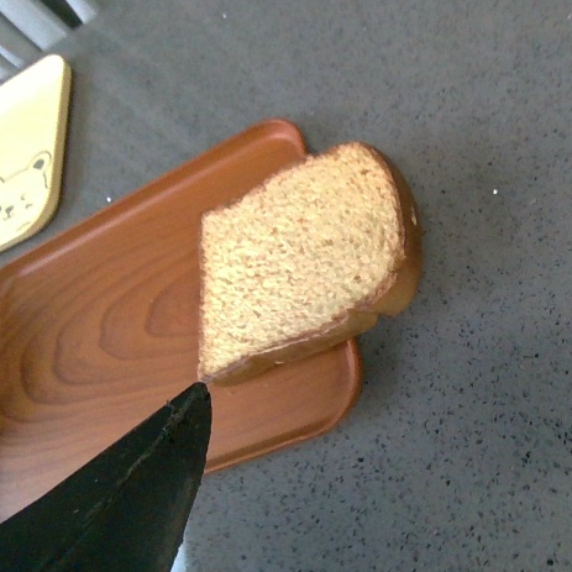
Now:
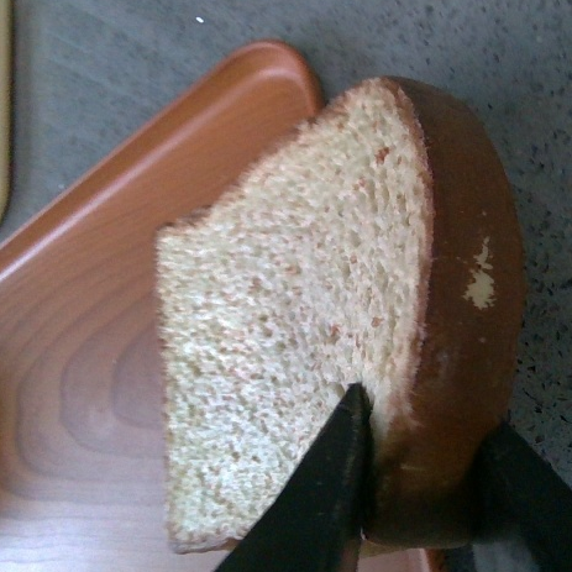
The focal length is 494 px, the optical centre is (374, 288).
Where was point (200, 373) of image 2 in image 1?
[231, 282]
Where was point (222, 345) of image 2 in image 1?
[249, 264]
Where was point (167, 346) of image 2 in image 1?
[207, 273]
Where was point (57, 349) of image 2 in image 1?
[100, 300]
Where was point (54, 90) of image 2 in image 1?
[107, 139]
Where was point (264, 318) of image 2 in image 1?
[281, 245]
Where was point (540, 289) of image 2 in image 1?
hidden
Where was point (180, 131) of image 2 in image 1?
[213, 165]
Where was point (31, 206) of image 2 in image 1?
[78, 213]
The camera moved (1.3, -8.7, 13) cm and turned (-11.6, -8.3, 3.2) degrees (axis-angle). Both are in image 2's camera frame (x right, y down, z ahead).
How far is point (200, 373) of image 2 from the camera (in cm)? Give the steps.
Same point in image 1: (231, 282)
Lens distortion: small
Corrected for the turn = (231, 282) rotated by (11.6, 8.3, -3.2) degrees = (301, 188)
Shift in y = 188 - 373 = -185 px
Pixels from centre = 188 - 288 = -100 px
Depth = (focal length · move down - pixels from centre · move ahead) / shift = (494 · (-8.7) - (-100) · 13) / (-185) = (-4297.8 - (-1300)) / (-185) = -2997.8 / (-185) = 16.2 cm
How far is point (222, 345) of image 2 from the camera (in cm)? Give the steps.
Same point in image 1: (249, 264)
Lens distortion: small
Corrected for the turn = (249, 264) rotated by (11.6, 8.3, -3.2) degrees = (317, 168)
Shift in y = 168 - 345 = -177 px
Pixels from centre = 168 - 288 = -120 px
Depth = (focal length · move down - pixels from centre · move ahead) / shift = (494 · (-8.7) - (-120) · 13) / (-177) = (-4297.8 - (-1560)) / (-177) = -2737.8 / (-177) = 15.5 cm
